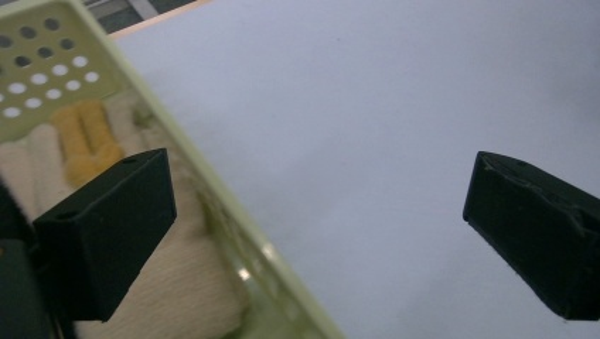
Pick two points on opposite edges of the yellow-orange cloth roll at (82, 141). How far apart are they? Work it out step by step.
True size ≈ 3.4 cm
Edges: (62, 151), (109, 129)
Size in pixels = √((109 − 62)² + (151 − 129)²) = 52 px
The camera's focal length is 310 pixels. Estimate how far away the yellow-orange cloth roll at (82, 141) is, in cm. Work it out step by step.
Depth = focal length × true size ÷ size in pixels = 310 × 3.4 ÷ 52 = 20.3 cm
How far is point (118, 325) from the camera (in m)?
0.16
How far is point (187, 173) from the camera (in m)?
0.19
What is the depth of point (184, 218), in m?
0.19
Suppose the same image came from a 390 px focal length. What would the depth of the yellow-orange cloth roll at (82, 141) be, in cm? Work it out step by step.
Depth = focal length × true size ÷ size in pixels = 390 × 3.4 ÷ 52 = 25.5 cm
